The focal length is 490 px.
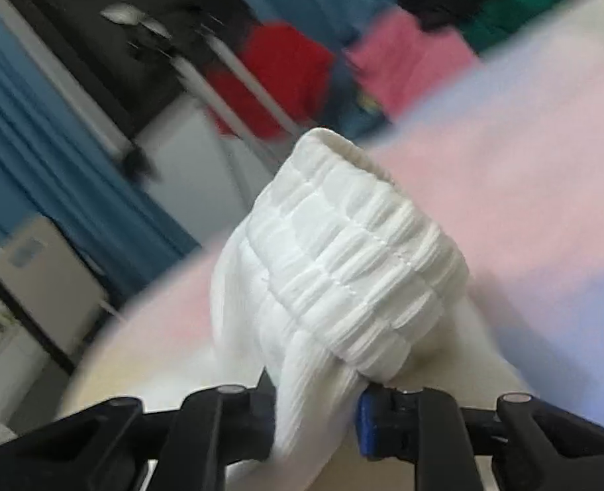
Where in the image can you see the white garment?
[307, 403]

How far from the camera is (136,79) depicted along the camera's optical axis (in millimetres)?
1750

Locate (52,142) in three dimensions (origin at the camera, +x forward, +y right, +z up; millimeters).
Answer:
(1695, -961, 400)

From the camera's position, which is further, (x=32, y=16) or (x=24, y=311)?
(x=32, y=16)

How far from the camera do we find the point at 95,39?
66.21 inches

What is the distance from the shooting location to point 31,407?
152.1cm

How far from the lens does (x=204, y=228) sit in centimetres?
194.7

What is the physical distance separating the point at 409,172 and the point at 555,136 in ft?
0.55

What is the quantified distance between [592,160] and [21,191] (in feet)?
6.76

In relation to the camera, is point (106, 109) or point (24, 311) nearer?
point (24, 311)

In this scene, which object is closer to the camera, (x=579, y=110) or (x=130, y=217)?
(x=579, y=110)

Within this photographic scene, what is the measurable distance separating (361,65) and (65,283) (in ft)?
3.63

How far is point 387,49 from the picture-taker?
1.26m

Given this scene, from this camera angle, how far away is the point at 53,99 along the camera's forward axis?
5.348ft

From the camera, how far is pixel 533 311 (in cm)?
26.9

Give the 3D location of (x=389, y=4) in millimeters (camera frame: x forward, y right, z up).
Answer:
(1376, 267, 746)

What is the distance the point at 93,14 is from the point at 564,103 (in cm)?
179.1

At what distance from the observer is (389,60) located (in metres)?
1.25
